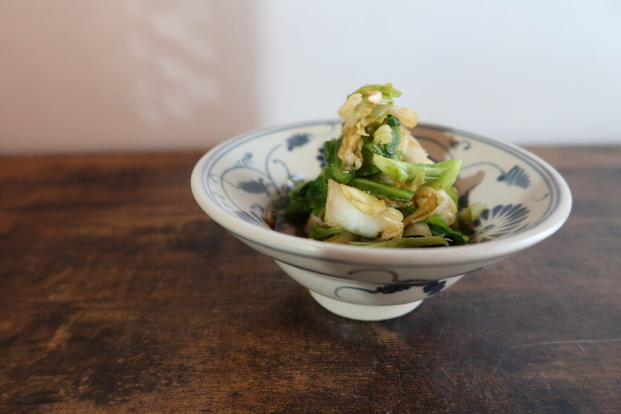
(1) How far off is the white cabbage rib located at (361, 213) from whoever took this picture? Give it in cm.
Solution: about 20.1cm
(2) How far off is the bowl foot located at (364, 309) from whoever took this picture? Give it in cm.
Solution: about 21.9cm
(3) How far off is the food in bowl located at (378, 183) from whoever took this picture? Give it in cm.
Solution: about 21.2cm
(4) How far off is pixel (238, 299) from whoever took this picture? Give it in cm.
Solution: about 24.1cm
